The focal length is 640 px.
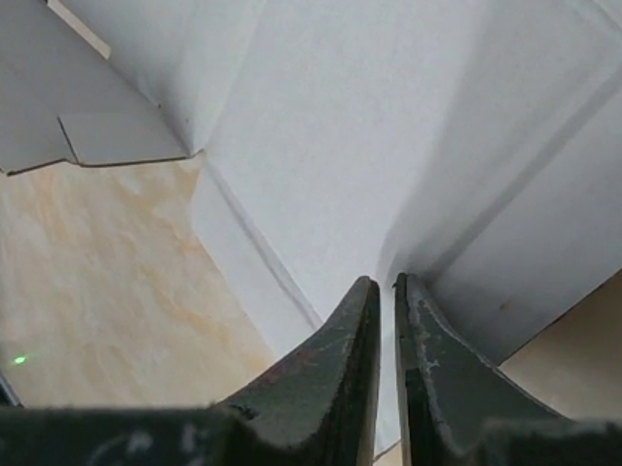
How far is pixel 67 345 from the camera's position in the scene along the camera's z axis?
364mm

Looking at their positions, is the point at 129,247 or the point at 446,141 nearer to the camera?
the point at 446,141

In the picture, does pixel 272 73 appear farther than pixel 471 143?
Yes

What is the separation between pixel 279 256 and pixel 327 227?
0.99 inches

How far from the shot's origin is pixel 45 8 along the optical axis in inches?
8.80

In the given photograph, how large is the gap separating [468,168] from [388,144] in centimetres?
2.2

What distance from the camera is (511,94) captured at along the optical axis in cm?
11.5

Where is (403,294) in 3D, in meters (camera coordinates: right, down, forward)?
(0.019, 0.012, 0.128)

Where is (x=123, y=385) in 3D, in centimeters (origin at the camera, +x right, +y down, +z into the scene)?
(-8.5, 7.1, 31.9)

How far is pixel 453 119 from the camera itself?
12.7cm

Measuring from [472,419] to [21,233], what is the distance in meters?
0.345

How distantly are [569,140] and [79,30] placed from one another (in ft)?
0.582

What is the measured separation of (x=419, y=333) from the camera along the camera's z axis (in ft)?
0.343

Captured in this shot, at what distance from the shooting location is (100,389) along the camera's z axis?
1.140 ft

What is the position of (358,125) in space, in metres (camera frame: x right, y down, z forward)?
(0.011, -0.025, 0.148)

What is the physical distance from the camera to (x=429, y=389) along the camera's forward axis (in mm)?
82

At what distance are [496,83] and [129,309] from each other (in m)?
0.210

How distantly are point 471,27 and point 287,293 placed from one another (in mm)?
99

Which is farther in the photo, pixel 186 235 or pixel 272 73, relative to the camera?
pixel 186 235

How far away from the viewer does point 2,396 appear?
503mm

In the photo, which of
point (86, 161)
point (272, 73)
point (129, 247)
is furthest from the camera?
point (129, 247)

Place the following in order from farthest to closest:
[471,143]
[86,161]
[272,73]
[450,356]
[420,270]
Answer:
[86,161] > [272,73] > [420,270] > [471,143] > [450,356]

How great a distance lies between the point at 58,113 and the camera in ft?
0.646
